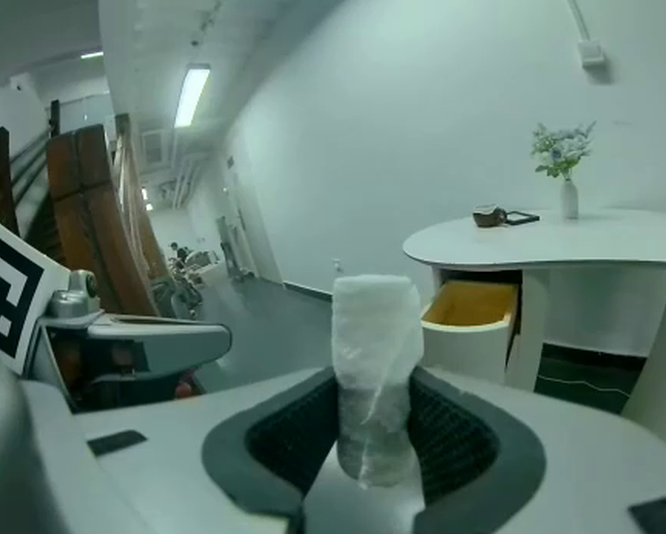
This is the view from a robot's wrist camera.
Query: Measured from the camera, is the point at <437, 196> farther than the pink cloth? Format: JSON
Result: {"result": null}
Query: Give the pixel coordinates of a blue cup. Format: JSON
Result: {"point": null}
